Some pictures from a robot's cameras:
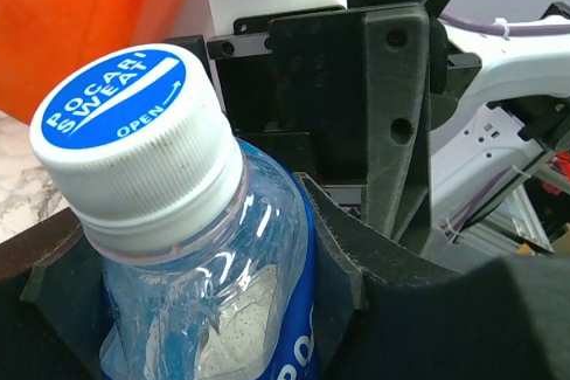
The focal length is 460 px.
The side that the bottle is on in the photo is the left.
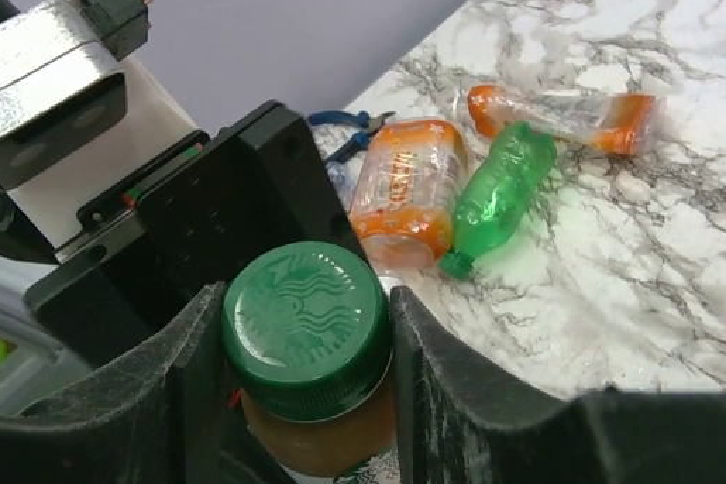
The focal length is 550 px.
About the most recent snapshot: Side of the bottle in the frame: right.
